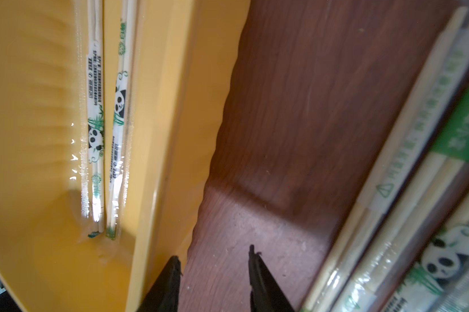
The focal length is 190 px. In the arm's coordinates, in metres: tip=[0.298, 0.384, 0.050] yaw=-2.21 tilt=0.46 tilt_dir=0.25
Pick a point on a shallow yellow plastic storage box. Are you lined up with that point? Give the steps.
Shallow yellow plastic storage box: pixel (71, 286)
Spot straight below the gripper: (238, 232)
Gap right in the image ~ -0.113 m
Gap up in the image ~ -0.044 m
Image right, in the arm's axes = (cos(yaw), sin(yaw)) = (cos(-2.21), sin(-2.21)) = (-0.597, -0.803)
Image up, in the arm's axes = (-sin(yaw), cos(yaw)) = (0.803, -0.597)
Move = gap right * image right + gap up * image up = -0.113 * (-0.597, -0.803) + (-0.044) * (0.803, -0.597) = (0.032, 0.117) m
Goal = tip + move = (0.298, 0.384) + (0.032, 0.117) = (0.330, 0.501) m
Distance to move = sqrt(0.032**2 + 0.117**2) = 0.121 m
Lined up (within 0.02 m)? 0.121 >= 0.02, so no
